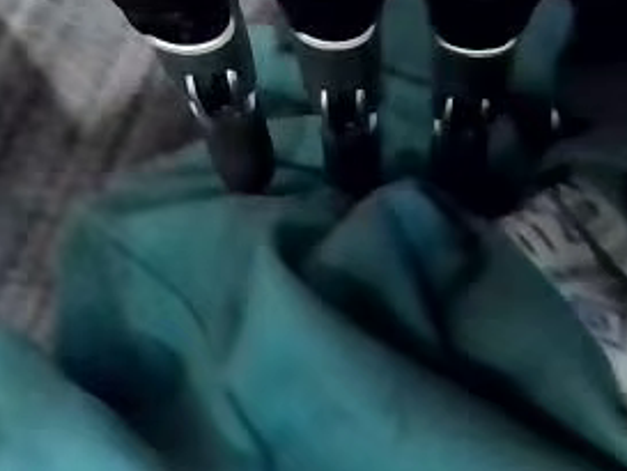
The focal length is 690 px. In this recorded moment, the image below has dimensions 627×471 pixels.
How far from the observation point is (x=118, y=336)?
0.147 meters

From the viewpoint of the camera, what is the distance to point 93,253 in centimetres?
15.5

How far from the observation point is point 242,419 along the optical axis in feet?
0.393

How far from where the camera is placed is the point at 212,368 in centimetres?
12.9

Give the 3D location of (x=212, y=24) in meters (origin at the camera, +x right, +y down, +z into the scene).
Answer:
(-0.017, -0.037, 0.136)

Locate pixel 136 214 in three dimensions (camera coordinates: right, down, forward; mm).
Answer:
(-34, -3, 154)

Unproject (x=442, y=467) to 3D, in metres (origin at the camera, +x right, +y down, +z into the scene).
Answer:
(0.018, 0.034, 0.098)

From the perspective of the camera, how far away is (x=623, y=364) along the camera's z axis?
0.091 meters

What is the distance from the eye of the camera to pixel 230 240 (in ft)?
0.465

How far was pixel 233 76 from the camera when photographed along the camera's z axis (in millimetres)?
146

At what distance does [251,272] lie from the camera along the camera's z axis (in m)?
0.129

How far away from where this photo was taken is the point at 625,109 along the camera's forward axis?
6.7cm
